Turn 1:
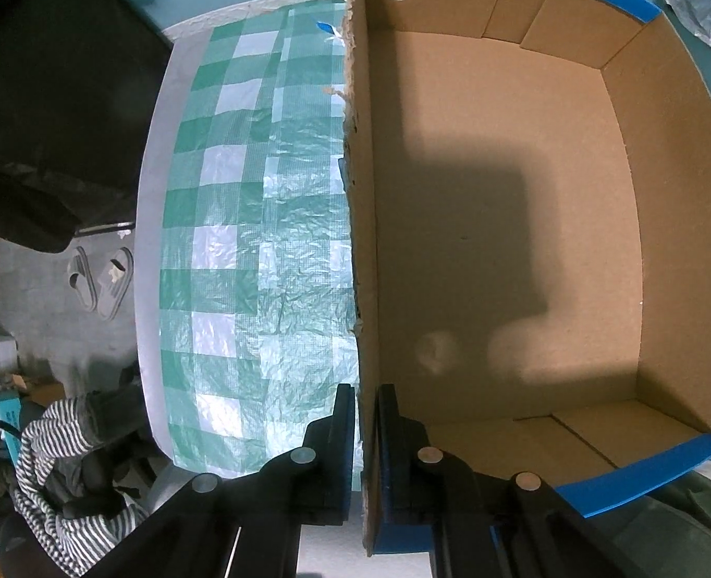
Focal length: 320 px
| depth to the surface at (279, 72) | 204 millimetres |
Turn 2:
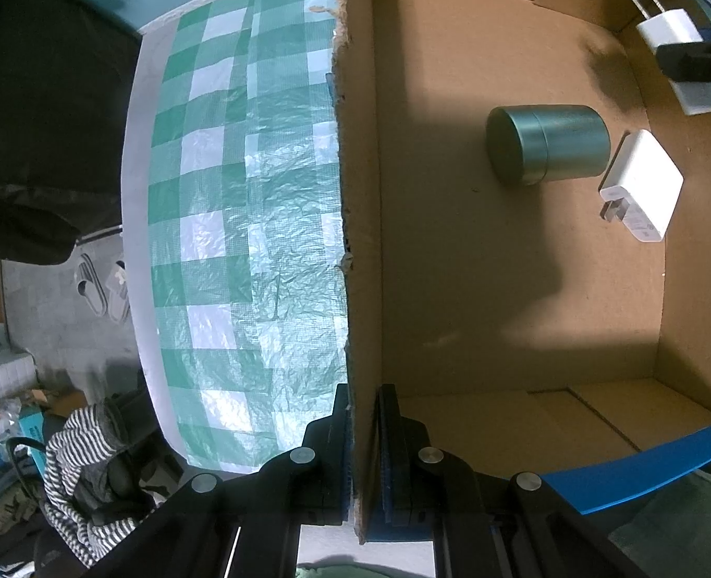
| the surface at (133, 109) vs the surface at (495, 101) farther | the surface at (133, 109) |
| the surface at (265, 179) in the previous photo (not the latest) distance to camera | 205 millimetres |
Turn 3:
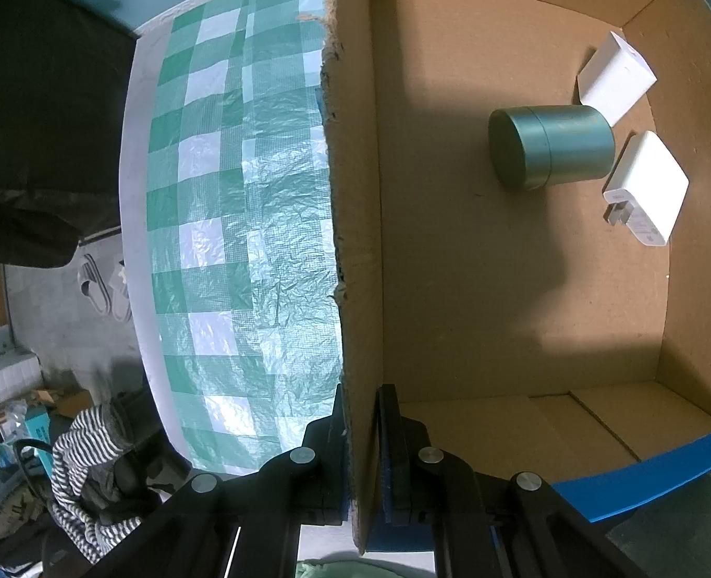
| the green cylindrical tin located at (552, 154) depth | 121 millimetres |
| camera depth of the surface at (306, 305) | 190 millimetres |
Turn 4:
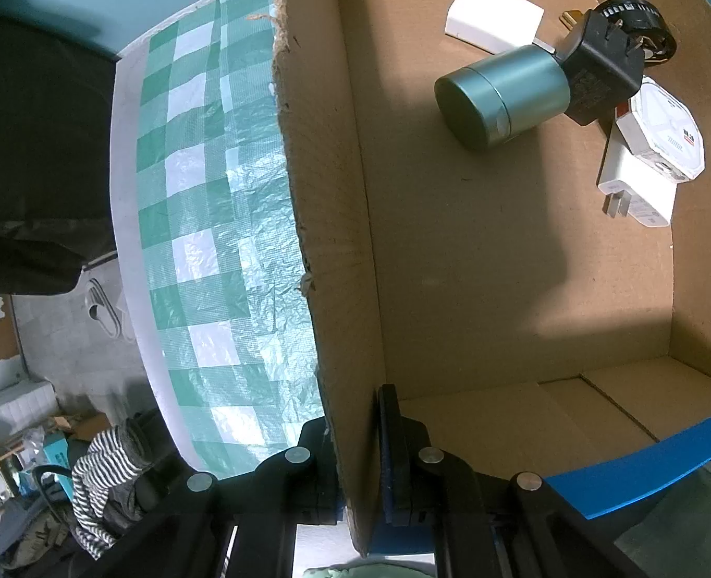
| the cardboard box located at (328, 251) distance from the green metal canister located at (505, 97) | 113 millimetres |
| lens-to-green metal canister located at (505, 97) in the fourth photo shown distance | 114 millimetres |
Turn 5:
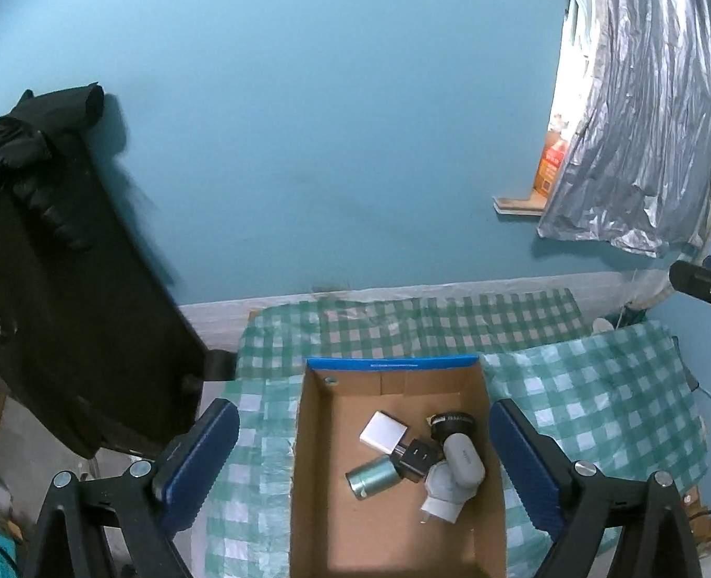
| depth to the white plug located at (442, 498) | 326 millimetres |
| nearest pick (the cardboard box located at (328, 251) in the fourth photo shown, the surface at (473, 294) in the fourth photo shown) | the cardboard box located at (328, 251) in the fourth photo shown |
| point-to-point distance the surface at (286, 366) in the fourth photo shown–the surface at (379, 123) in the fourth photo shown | 155 millimetres |
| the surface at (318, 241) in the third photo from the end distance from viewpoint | 185 millimetres |
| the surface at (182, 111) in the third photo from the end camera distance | 183 millimetres |
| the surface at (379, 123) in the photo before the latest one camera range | 163 millimetres |
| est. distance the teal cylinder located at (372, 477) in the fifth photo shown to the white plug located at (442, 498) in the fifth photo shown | 95 millimetres |
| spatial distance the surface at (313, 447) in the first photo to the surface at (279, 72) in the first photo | 251 millimetres |
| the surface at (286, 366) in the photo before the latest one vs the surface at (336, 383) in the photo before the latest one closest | the surface at (336, 383) in the photo before the latest one |
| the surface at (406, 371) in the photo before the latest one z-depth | 178 millimetres |
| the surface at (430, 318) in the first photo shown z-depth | 194 millimetres |
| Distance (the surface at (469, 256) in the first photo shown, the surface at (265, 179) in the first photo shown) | 145 millimetres |
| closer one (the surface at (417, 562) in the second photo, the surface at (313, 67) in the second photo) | the surface at (313, 67) in the second photo |
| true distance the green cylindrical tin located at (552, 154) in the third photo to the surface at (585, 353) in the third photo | 128 millimetres |
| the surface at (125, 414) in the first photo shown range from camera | 658 millimetres |
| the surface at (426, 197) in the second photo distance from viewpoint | 173 millimetres |
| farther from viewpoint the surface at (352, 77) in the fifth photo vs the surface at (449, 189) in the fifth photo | the surface at (449, 189) in the fifth photo |
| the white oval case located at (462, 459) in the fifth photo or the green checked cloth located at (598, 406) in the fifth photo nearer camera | the white oval case |
